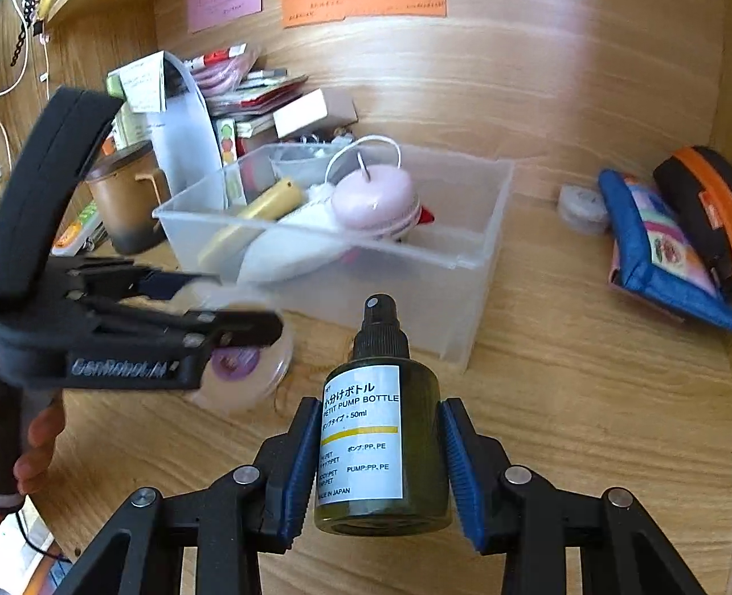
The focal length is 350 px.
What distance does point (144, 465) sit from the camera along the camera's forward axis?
0.160m

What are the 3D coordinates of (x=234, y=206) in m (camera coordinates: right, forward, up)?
(-0.133, 0.332, 0.094)

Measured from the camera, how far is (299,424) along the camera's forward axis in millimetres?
98

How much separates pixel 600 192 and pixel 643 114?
114mm

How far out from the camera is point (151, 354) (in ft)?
0.330

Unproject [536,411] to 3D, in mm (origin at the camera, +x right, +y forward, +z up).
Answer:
(96, 175, -63)

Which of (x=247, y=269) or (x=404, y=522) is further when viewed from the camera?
(x=247, y=269)

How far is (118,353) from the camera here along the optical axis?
93mm

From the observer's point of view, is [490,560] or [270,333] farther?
[270,333]

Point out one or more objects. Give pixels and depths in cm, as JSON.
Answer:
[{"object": "blue pouch", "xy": [663, 246], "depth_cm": 19.2}, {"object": "brown mug", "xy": [125, 200], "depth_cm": 30.4}, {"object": "small dark green pump bottle", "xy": [378, 440], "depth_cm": 9.0}, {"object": "bin", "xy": [463, 309], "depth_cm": 17.4}]

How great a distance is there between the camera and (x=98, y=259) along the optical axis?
17.3 centimetres

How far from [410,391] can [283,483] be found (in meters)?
0.046

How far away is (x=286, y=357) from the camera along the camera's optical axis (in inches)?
7.39

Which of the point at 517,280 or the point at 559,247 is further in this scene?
the point at 559,247

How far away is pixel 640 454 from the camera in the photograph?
0.141m

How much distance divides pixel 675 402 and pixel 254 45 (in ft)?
1.964

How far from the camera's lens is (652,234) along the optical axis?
201 millimetres

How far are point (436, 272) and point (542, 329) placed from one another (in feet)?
0.362
